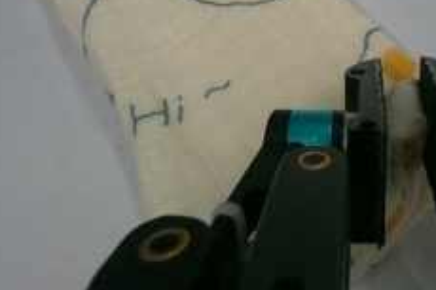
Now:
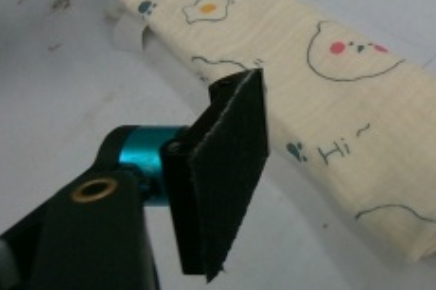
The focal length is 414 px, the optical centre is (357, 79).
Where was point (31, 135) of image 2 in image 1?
out of view
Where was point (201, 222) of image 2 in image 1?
on the gripper
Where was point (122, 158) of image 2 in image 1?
on the gripper
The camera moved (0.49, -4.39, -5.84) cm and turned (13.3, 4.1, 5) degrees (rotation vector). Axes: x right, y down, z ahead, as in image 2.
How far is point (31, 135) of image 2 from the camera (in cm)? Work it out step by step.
Same point in image 1: out of view, so can't triangulate
Depth ≈ 26.3 cm
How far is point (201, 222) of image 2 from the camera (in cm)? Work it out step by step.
Same point in image 1: it moves with the camera, so can't triangulate
Depth ≈ 6.8 cm
